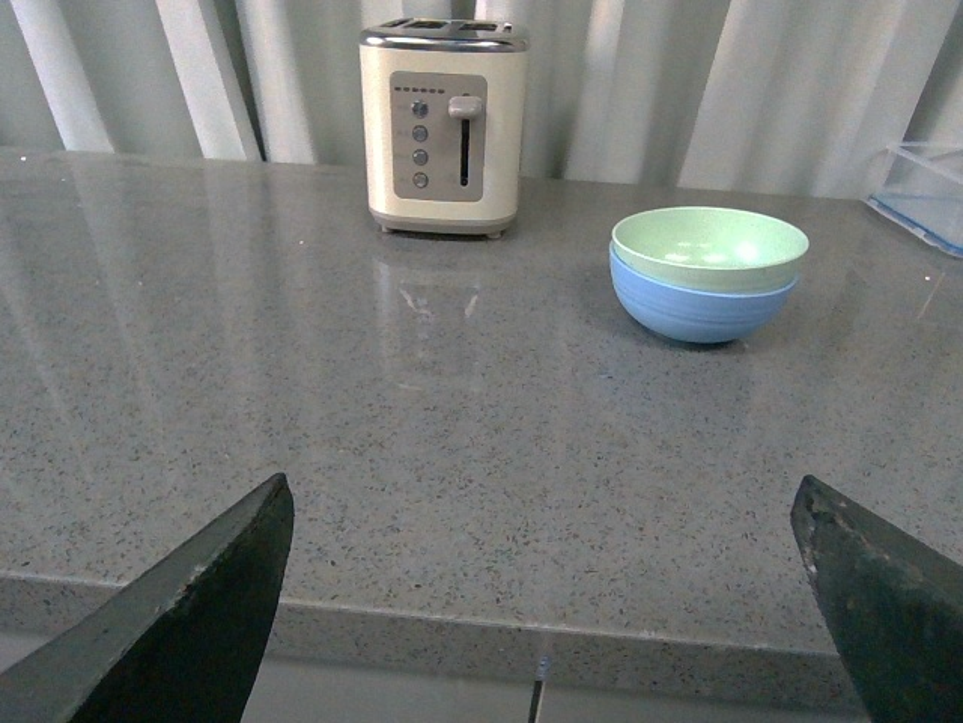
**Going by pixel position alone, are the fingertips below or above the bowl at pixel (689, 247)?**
below

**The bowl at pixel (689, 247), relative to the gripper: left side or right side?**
right

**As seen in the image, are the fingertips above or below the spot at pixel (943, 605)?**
above

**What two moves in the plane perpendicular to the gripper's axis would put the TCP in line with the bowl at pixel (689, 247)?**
15.7 centimetres right; 8.4 centimetres down

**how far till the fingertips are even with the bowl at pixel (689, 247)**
approx. 38.3 centimetres

